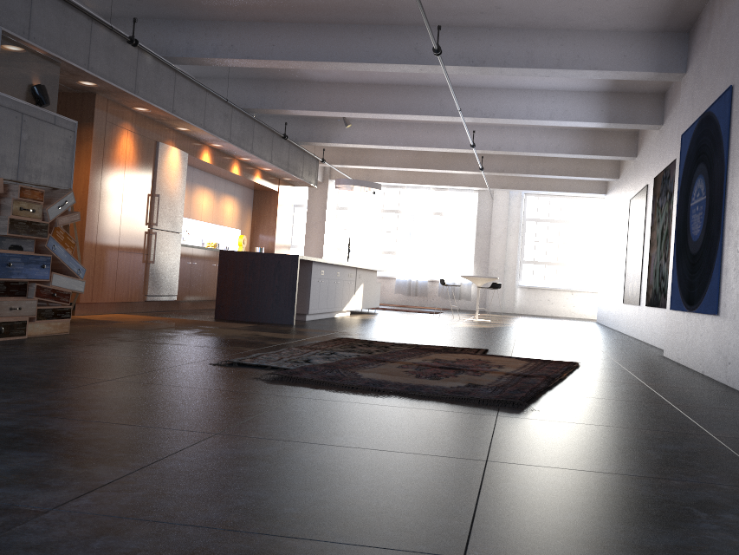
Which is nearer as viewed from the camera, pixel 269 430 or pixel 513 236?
pixel 269 430

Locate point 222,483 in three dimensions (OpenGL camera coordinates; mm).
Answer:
(-459, -645, -2451)

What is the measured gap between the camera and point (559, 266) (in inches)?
925

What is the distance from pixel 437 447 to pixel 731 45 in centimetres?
567

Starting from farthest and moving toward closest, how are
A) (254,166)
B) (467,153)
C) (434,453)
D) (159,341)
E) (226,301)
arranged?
(467,153) → (254,166) → (226,301) → (159,341) → (434,453)

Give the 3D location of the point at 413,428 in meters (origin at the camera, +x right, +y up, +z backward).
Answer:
(0.21, -0.70, -3.54)

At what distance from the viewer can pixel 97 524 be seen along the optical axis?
201 cm

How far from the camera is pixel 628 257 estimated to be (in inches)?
586

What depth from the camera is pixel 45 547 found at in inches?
72.0

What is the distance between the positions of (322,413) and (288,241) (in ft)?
45.0

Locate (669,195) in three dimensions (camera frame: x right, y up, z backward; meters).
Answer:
(4.35, 1.19, -10.87)

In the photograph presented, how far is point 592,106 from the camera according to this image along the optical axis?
1209cm

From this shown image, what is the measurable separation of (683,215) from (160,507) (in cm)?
777

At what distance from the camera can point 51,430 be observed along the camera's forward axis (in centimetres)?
308

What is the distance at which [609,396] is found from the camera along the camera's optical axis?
5.11m

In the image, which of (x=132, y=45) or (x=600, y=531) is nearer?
(x=600, y=531)

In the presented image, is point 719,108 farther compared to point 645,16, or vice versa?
point 645,16

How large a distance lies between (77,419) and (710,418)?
342 centimetres

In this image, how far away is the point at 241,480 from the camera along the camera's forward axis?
249 centimetres

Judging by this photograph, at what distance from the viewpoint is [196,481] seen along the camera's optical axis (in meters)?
2.46

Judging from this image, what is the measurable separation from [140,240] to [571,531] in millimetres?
9606

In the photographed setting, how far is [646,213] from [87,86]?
8968 mm

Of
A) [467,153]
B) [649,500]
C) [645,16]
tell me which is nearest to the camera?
[649,500]
